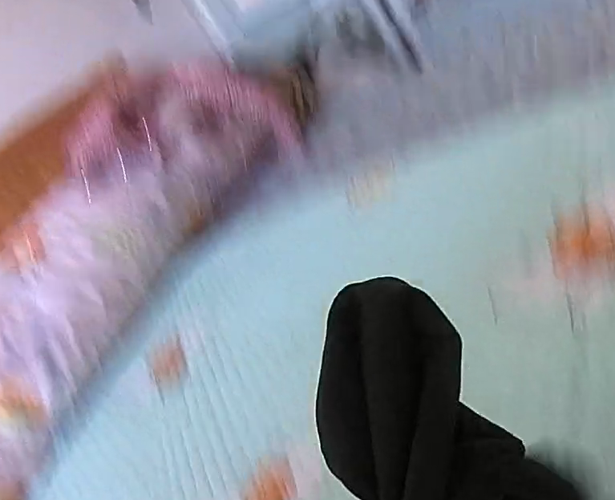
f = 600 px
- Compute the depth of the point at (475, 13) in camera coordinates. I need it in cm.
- Looks like 219.8 centimeters.
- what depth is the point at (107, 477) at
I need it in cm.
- I'd estimate 65.1 centimeters.
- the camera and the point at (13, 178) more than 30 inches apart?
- Yes.
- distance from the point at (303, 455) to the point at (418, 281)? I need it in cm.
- Approximately 21.3 centimeters.
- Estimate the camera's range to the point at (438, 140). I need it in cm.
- 91.0 centimeters or so.
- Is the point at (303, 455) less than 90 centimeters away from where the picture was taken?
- Yes.
